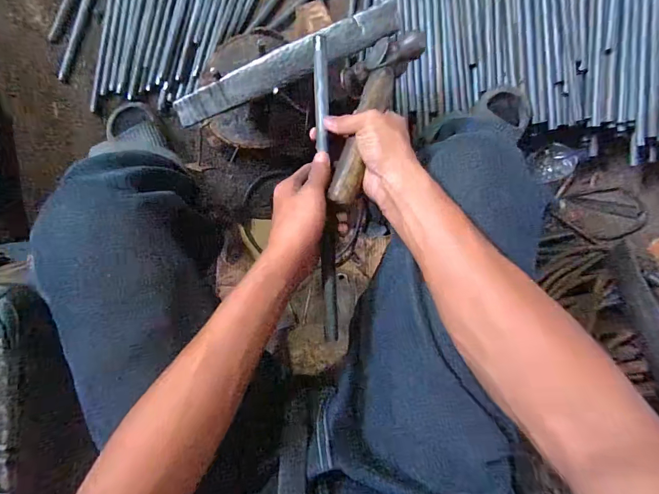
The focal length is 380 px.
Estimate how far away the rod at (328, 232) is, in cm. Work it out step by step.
Edge pixels: (318, 33), (330, 341)
Actual size ≈ 33.9 cm
Size in the image = sqrt((330 - 318)^2 + (341 - 33)^2) = 308 px
Depth = focal length * actual size / size in the image = 380 * 33.9 / 308 = 41.8 cm
